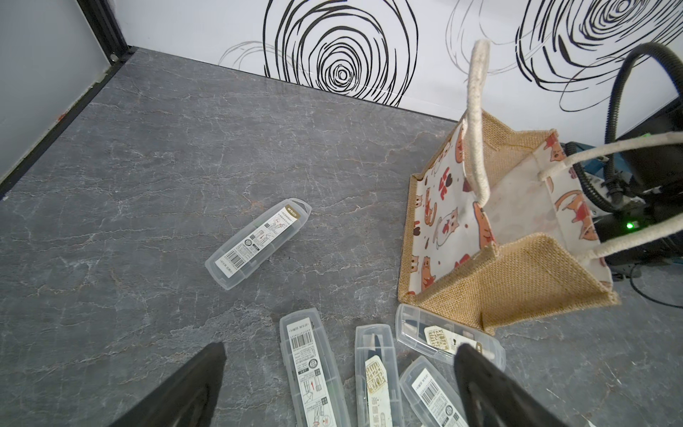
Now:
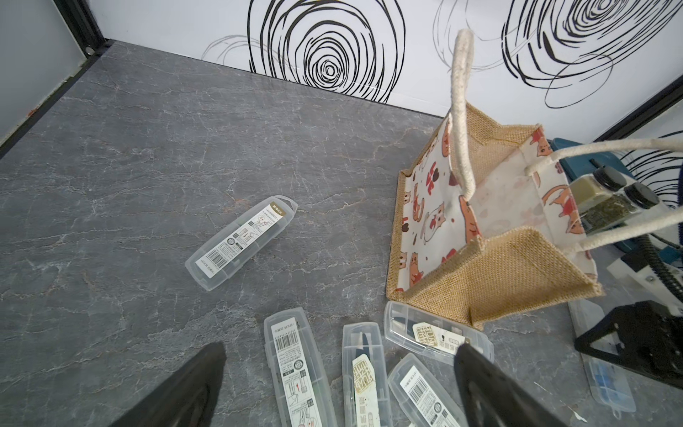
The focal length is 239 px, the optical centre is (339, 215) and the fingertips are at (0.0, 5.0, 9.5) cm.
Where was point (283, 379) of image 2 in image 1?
[298, 377]
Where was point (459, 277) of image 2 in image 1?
[471, 281]
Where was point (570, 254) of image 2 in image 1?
[584, 262]
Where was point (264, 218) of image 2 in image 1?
[279, 220]
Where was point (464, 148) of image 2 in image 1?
[480, 156]
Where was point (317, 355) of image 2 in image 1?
[331, 355]
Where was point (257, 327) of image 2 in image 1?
[273, 326]
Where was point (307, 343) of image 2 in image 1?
[321, 343]
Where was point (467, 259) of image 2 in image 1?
[481, 265]
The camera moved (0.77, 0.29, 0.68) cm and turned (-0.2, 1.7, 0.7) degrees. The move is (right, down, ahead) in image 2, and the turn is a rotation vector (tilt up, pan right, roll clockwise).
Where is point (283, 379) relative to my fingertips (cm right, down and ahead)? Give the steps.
Same point in image 1: (298, 377)
Lens distortion: small
With the camera's turn undone = (298, 377) rotated by (0.2, -1.7, -0.7) degrees = (293, 377)
Shift in x = 293 − 283 = 10 px
Pixels from centre = 293 − 339 = -46 px
Depth = (focal length × move right − pixels from centre × move ahead) / shift = (239 × 0.77 − (-46) × 0.68) / 10 = (184.03 − (-31.28)) / 10 = 215.31 / 10 = 21.5 cm
Right of the camera ≈ -5.1 cm
Down from the camera ≈ 13.8 cm
Offset = (right, down, depth) − fingertips = (-5.1, 13.8, 21.5) − (0.0, 5.0, 9.5) = (-5.1, 8.8, 12.0) cm
Between the fingers? no
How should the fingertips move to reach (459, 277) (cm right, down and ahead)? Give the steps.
Same point in image 1: (471, 281)
Lens distortion: small
With the camera's turn undone = (471, 281) rotated by (0.2, -1.7, -0.7) degrees = (463, 278)
Shift in x = 463 − 459 = 4 px, too small to triangulate
Depth by eye ≈ 28.4 cm
Right of the camera ≈ 14.2 cm
Down from the camera ≈ 6.8 cm
Offset = (right, down, depth) − fingertips = (14.2, 6.8, 28.4) − (0.0, 5.0, 9.5) = (14.2, 1.8, 18.9) cm
Between the fingers? no
